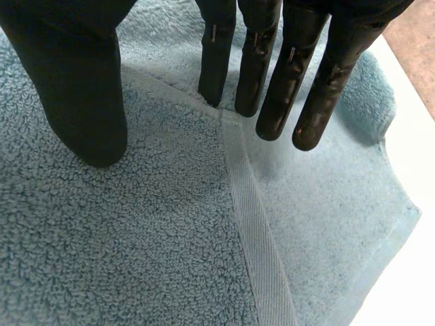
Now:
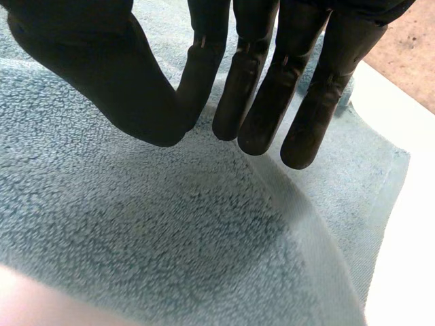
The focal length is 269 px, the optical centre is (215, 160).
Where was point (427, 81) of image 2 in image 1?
out of view
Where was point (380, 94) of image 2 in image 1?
[414, 127]
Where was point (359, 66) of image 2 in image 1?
[404, 88]
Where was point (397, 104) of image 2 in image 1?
[426, 143]
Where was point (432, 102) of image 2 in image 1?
out of view
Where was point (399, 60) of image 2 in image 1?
out of view
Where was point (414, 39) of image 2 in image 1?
out of view
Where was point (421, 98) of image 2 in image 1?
out of view
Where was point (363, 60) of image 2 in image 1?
[411, 82]
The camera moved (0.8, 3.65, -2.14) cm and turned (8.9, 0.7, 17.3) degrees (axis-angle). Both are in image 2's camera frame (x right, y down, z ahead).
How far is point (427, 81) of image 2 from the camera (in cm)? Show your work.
In image 1: out of view, so can't triangulate
Estimated depth: about 49.6 cm
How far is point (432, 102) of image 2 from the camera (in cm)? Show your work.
In image 1: out of view, so can't triangulate
Estimated depth: about 49.9 cm
